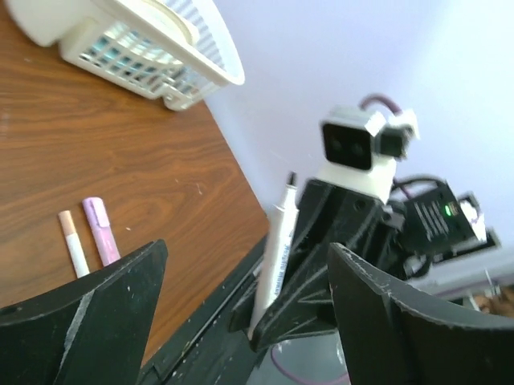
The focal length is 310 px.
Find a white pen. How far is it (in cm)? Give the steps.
Location: (284, 214)
Opposite edges: (264, 313), (292, 173)
Size in pixels = √((292 - 264)² + (313 - 173)²) = 143 px
True size ≈ 8.3 cm
Distance = focal length · true size / size in pixels = 310 · 8.3 / 143 = 18.0 cm
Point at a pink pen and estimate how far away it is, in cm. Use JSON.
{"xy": [93, 204], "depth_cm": 39.9}
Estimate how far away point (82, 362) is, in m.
0.08
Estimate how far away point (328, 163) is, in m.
0.26
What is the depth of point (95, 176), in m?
0.44
